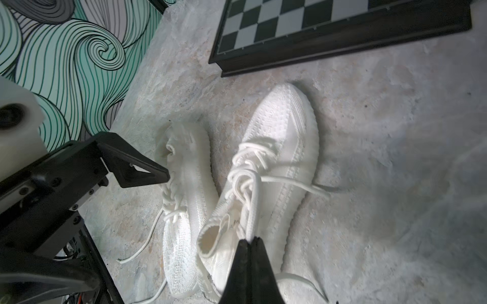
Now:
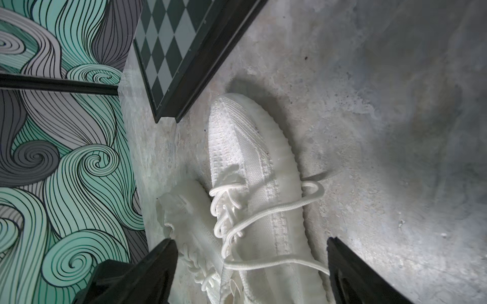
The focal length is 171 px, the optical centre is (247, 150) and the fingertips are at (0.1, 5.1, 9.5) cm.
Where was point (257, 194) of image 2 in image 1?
[280, 168]
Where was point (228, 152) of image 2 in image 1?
[270, 127]
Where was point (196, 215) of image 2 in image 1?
[196, 156]
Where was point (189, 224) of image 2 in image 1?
[184, 160]
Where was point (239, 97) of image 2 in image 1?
[302, 95]
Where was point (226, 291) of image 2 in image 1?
[214, 222]
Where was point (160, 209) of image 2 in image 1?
[163, 130]
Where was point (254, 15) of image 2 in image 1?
[345, 52]
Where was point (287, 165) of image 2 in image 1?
[311, 164]
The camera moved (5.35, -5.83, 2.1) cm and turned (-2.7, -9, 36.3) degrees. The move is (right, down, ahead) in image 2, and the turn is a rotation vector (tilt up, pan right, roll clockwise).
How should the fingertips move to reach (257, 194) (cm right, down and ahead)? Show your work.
Same point in image 1: (280, 168)
Lens distortion: small
With the camera's turn undone = (280, 168) rotated by (2.7, 9, -36.3) degrees = (309, 129)
Parallax in y = 129 - 194 = -65 px
Pixels from centre = 129 - 150 = -21 px
Depth = (focal length * move down - pixels from centre * move ahead) / parallax = (171 * (-5.83) - (-21) * 2.1) / (-65) = (-996.93 - (-44.1)) / (-65) = -952.83 / (-65) = 14.7 cm
Right of the camera ≈ 0.8 cm
Down from the camera ≈ 3.5 cm
Offset = (right, down, depth) - fingertips = (0.8, 3.5, 14.7) - (0.1, 5.1, 9.5) = (0.7, -1.6, 5.2) cm
Between the fingers? no
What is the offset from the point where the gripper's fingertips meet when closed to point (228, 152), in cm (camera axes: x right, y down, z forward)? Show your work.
Same point in image 1: (270, 127)
Lens distortion: small
With the camera's turn undone = (270, 127) rotated by (2.7, 9, -36.3) degrees = (275, 101)
Parallax in y = 101 - 152 = -51 px
Pixels from centre = 101 - 150 = -49 px
Depth = (focal length * move down - pixels from centre * move ahead) / parallax = (171 * (-5.83) - (-49) * 2.1) / (-51) = (-996.93 - (-102.9)) / (-51) = -894.03 / (-51) = 17.5 cm
Right of the camera = (x - centre x) * depth / focal length = (228 - 247) * 17.5 / 171 = -1.9 cm
Down from the camera = (y - centre y) * depth / focal length = (152 - 150) * 17.5 / 171 = 0.2 cm
Offset = (right, down, depth) - fingertips = (-1.9, 0.2, 17.5) - (0.1, 5.1, 9.5) = (-2.0, -4.9, 8.0) cm
Between the fingers? no
